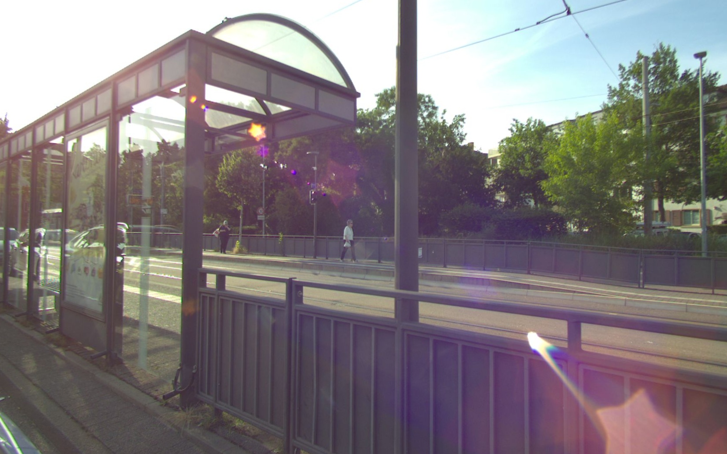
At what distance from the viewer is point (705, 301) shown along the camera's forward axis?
8.72 meters

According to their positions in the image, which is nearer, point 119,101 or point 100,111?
point 119,101

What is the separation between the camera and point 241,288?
38.0 ft

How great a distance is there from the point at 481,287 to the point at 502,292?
0.55m

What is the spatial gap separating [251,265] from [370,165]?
1424 centimetres

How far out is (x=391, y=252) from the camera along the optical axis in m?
16.5

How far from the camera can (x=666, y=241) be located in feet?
66.9

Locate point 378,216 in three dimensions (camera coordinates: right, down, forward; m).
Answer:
(1.18, -0.82, 34.01)

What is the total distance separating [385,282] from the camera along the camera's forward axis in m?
12.8

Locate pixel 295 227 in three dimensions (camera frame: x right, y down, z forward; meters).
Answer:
(-4.92, 0.01, 31.59)

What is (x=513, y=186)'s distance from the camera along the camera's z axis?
30092 millimetres

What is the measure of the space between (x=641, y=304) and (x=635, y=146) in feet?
53.9

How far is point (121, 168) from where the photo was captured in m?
3.93

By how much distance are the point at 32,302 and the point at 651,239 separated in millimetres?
23664

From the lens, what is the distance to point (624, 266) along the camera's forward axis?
1169 cm

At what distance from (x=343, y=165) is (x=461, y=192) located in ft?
29.3

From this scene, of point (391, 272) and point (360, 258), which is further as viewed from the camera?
point (360, 258)

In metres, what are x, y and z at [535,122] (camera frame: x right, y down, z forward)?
(12.57, -7.42, 32.07)

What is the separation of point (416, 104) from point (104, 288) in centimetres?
896

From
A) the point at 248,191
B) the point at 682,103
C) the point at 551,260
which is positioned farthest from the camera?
the point at 682,103

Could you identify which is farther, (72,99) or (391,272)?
(391,272)

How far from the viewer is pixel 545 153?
3017 centimetres

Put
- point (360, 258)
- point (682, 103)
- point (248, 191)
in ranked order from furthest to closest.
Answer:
point (682, 103), point (248, 191), point (360, 258)
